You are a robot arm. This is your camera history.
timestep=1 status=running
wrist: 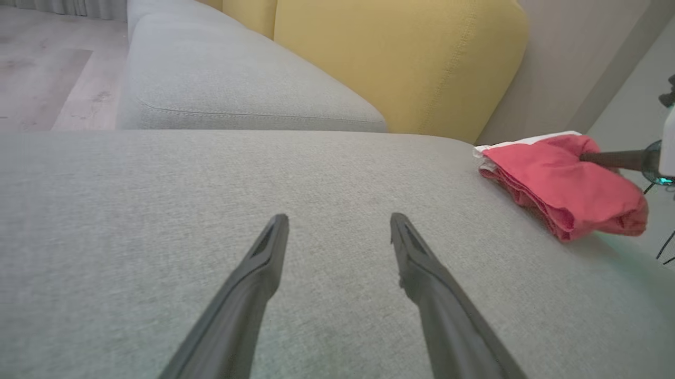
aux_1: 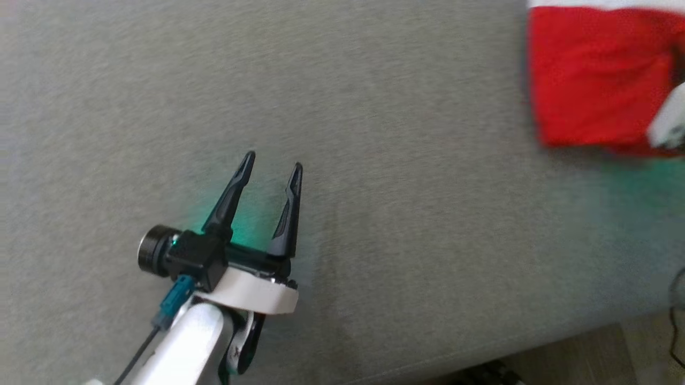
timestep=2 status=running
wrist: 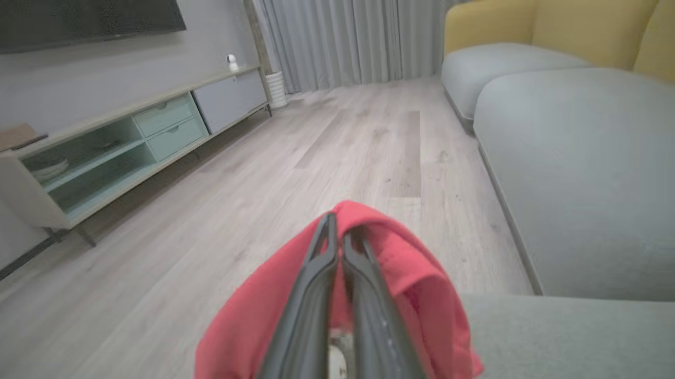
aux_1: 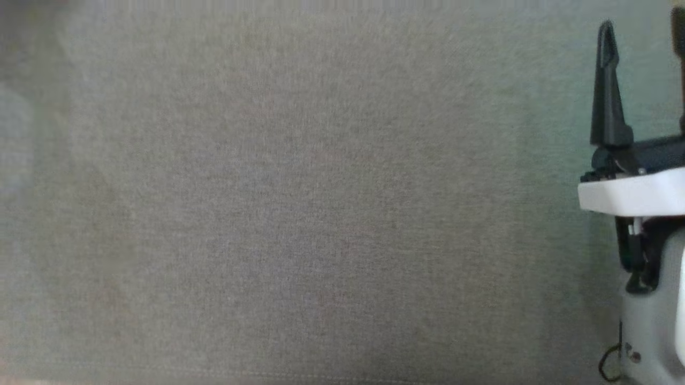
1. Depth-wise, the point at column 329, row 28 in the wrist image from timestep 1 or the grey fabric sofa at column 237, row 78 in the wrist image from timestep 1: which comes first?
grey fabric sofa at column 237, row 78 in the wrist image from timestep 1
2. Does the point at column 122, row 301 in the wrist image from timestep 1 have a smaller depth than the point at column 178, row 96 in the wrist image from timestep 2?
Yes
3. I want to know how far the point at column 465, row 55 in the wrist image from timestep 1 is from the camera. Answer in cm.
58.0
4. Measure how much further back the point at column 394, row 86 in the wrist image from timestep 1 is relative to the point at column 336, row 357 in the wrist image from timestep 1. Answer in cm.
58.6
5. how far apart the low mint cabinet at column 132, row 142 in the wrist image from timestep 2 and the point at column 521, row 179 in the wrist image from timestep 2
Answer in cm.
182.5
